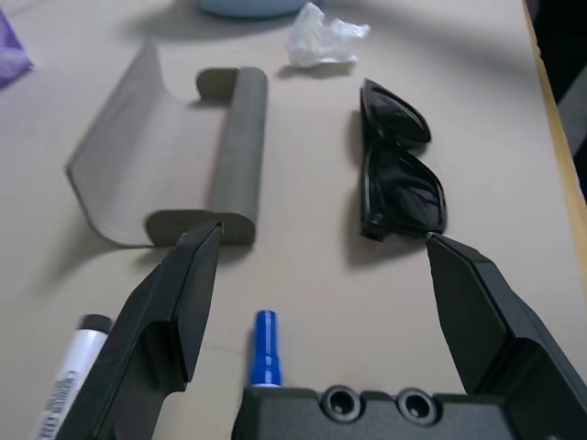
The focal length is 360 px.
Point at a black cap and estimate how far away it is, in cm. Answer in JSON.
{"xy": [98, 323], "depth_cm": 16.0}
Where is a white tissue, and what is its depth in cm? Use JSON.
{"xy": [315, 43], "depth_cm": 32.1}
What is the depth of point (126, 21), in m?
0.423
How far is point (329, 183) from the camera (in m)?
0.234
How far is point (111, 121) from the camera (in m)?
0.201
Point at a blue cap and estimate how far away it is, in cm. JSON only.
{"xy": [266, 373], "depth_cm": 14.5}
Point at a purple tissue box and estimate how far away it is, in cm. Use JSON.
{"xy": [15, 63], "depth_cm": 32.5}
